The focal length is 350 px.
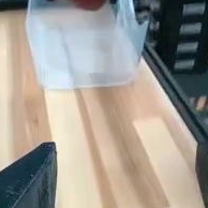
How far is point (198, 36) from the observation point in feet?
2.39

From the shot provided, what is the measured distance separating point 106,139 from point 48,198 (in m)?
0.26

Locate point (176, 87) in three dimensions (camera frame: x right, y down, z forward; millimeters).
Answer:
(89, -21, 431)

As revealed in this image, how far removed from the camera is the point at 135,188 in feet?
1.01

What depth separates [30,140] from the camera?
35.2cm

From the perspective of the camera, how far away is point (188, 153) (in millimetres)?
343

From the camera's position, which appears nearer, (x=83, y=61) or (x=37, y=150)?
(x=37, y=150)

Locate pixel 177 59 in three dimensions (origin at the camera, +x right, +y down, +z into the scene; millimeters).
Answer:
(159, -97, 756)

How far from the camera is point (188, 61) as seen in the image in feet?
2.50

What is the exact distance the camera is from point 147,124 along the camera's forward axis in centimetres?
37.7

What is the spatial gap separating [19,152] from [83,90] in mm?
120

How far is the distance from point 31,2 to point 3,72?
10.0cm

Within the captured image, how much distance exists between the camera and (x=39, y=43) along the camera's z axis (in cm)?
39.7

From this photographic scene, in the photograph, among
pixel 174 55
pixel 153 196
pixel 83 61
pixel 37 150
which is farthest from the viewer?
pixel 174 55

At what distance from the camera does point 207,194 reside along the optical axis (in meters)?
0.10

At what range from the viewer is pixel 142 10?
677 mm

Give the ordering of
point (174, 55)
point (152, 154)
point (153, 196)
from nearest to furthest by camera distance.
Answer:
point (153, 196) → point (152, 154) → point (174, 55)

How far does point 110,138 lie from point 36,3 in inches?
7.42

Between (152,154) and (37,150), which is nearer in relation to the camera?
(37,150)

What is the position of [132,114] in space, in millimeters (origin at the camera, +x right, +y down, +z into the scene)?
(31, 11, 390)

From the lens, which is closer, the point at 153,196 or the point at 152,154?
the point at 153,196

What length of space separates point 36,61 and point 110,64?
0.09 meters

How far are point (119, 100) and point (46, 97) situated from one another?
0.09 meters
